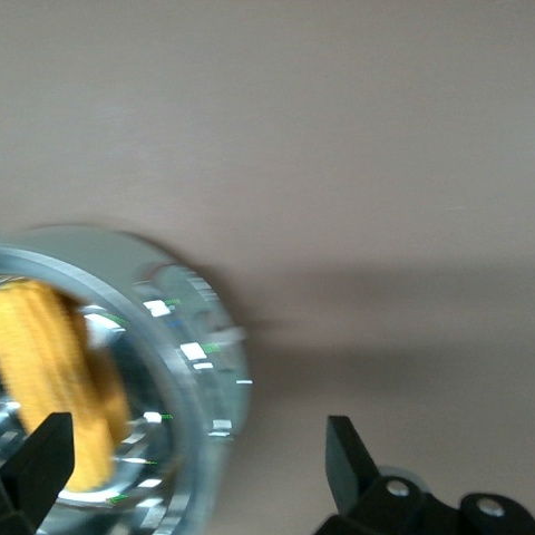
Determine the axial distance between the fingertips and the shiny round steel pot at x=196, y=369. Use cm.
7.2 cm forward.
